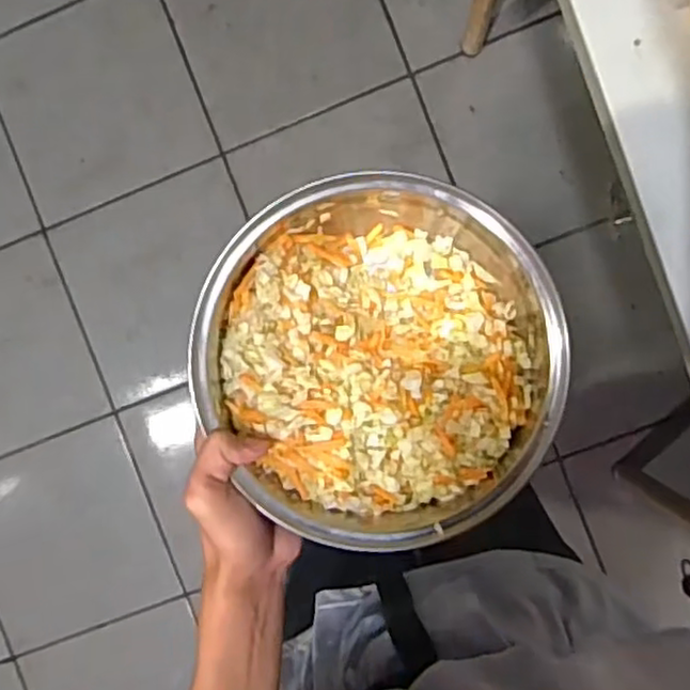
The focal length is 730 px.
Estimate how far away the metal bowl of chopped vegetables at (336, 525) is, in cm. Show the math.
Edges: (187, 360), (569, 360)
Real size ≈ 23.6 cm
Size in pixels = 569 - 187 = 382 px
Distance = focal length × real size / size in pixels = 730 × 23.6 / 382 = 45.1 cm
